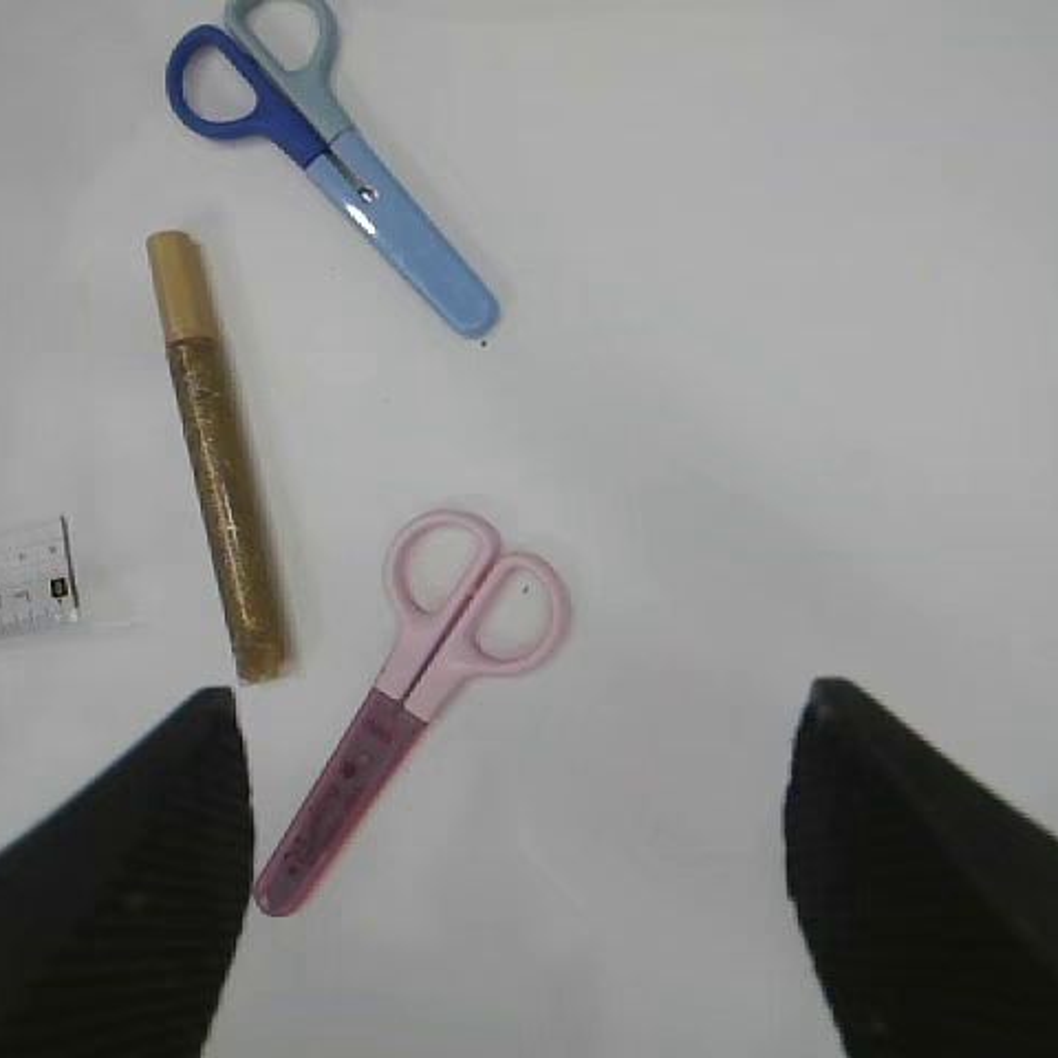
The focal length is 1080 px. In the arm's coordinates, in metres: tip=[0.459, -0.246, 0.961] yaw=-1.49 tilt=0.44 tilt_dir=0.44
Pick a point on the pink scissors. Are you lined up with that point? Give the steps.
Pink scissors: pixel (437, 655)
Where the gripper would land: (605, 567)
Gap right in the image ≈ -0.046 m
Gap up in the image ≈ -0.024 m
Image right, in the arm's axes = (cos(yaw), sin(yaw)) = (cos(-1.49), sin(-1.49)) = (0.081, -0.997)
Image up, in the arm's axes = (-sin(yaw), cos(yaw)) = (0.997, 0.081)
Move = gap right × image right + gap up × image up = -0.046 × (0.081, -0.997) + (-0.024) × (0.997, 0.081) = (-0.028, 0.044) m
New position = tip + move = (0.459, -0.246) + (-0.028, 0.044) = (0.431, -0.202) m
Distance to move = √((-0.028)² + 0.044²) = 0.052 m
Lined up (within 0.02 m)? 0.052 ≥ 0.02, so no
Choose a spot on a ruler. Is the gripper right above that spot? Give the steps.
Ruler: pixel (12, 585)
Where the gripper would land: (605, 567)
Gap right in the image ≈ -0.162 m
Gap up in the image ≈ -0.004 m
Image right, in the arm's axes = (cos(yaw), sin(yaw)) = (cos(-1.49), sin(-1.49)) = (0.081, -0.997)
Image up, in the arm's axes = (-sin(yaw), cos(yaw)) = (0.997, 0.081)
Move = gap right × image right + gap up × image up = -0.162 × (0.081, -0.997) + (-0.004) × (0.997, 0.081) = (-0.017, 0.161) m
New position = tip + move = (0.459, -0.246) + (-0.017, 0.161) = (0.442, -0.085) m
Distance to move = √((-0.017)² + 0.161²) = 0.162 m
Lined up (within 0.02 m)? 0.162 ≥ 0.02, so no
